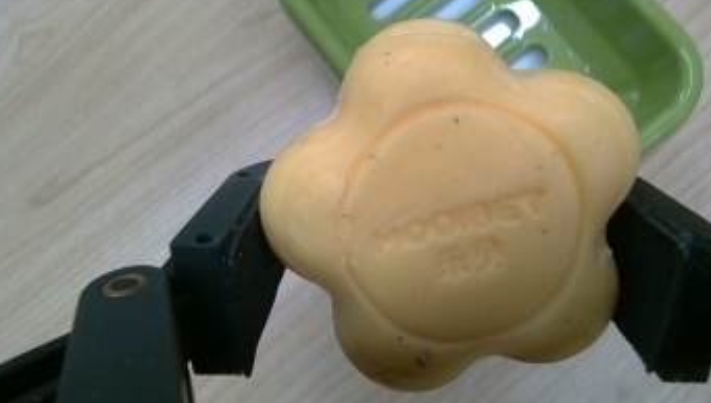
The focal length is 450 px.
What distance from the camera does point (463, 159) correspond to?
0.204 ft

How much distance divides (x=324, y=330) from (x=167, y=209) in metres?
0.079

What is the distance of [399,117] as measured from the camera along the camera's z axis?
0.207 ft

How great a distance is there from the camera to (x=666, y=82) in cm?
13.3

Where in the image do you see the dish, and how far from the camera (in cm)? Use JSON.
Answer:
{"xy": [526, 9], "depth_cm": 15.1}

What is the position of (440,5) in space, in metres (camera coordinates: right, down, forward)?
(0.031, -0.072, 0.161)

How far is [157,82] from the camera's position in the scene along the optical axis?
19.1 cm

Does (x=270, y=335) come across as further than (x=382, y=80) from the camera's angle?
Yes

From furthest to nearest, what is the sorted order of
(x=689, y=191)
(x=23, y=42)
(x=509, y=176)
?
1. (x=23, y=42)
2. (x=689, y=191)
3. (x=509, y=176)

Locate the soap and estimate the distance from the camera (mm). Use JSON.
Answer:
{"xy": [453, 201], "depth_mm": 63}

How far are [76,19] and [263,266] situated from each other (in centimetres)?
17.7

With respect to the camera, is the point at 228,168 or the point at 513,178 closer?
the point at 513,178

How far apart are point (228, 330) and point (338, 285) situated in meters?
0.019

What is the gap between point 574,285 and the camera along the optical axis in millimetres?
68

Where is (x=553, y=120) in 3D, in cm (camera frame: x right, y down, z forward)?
(2.8, -1.2, 6.2)

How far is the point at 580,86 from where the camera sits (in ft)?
0.213

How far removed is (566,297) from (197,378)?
15.3 cm

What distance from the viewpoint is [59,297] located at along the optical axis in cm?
19.1

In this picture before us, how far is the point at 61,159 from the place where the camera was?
19.5 centimetres
